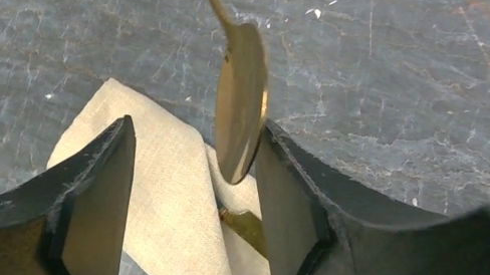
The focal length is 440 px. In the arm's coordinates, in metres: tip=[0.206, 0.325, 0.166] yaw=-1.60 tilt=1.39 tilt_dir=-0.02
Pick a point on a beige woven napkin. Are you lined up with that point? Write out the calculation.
Beige woven napkin: pixel (190, 252)
Spot straight below the gripper: (204, 206)
Error right in the image: about -0.008 m
Error up in the image: about -0.025 m
Image right, in the arm's axes = (cos(yaw), sin(yaw)) = (cos(-1.60), sin(-1.60)) = (-0.029, -1.000)
Image up, in the arm's axes = (-sin(yaw), cos(yaw)) = (1.000, -0.029)
Move = error right * image right + error up * image up = -0.008 * (-0.029, -1.000) + (-0.025) * (1.000, -0.029) = (-0.025, 0.009) m
Target = tip + move = (0.206, 0.325) + (-0.025, 0.009) = (0.181, 0.334) m
Length of the move = sqrt((-0.025)^2 + 0.009^2) = 0.027 m
Lined up (within 0.02 m)? 0.027 >= 0.02, so no
